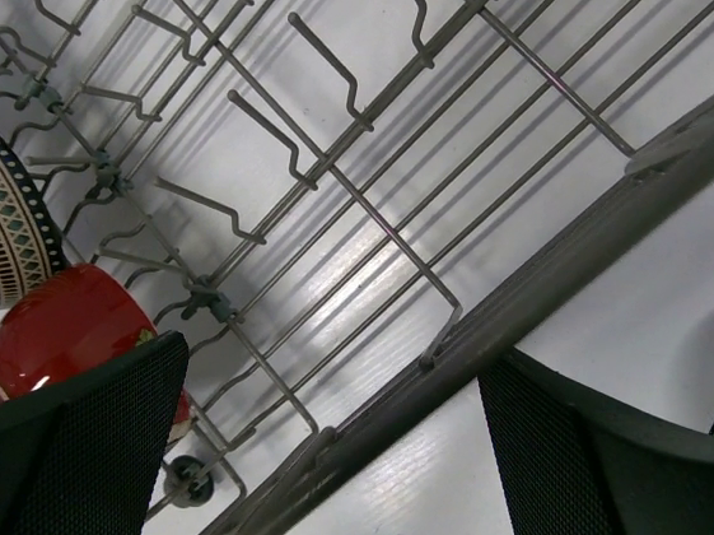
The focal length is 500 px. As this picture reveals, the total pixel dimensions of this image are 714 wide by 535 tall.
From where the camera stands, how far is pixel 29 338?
226 mm

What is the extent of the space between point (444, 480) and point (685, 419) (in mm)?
134

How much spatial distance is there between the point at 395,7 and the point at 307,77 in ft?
0.208

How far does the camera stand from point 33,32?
0.346 m

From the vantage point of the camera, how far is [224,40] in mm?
315

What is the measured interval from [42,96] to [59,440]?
336mm

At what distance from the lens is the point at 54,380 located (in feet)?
0.718

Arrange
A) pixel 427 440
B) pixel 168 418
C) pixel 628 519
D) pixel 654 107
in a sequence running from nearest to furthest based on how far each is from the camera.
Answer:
pixel 628 519 → pixel 168 418 → pixel 654 107 → pixel 427 440

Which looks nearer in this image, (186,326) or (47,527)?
(47,527)

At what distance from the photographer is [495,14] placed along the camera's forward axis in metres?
0.274

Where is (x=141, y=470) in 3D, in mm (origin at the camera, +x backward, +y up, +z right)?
(-116, -48, -51)

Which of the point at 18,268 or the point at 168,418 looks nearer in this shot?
the point at 168,418

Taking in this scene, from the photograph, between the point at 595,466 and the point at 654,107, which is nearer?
the point at 595,466

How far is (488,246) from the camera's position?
28.4 cm

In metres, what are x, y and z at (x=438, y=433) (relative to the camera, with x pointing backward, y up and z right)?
(-0.296, -0.100, 0.049)

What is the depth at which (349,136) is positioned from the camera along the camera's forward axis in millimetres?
295

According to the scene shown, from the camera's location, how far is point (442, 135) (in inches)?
11.28

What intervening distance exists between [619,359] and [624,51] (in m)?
0.161

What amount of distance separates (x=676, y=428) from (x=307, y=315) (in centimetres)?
24.9

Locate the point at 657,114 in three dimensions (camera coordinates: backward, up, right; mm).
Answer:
(-258, 79, 154)

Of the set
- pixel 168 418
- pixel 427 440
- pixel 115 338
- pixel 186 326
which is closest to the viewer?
pixel 168 418

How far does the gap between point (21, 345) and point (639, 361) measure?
12.15 inches

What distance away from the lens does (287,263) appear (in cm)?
31.6
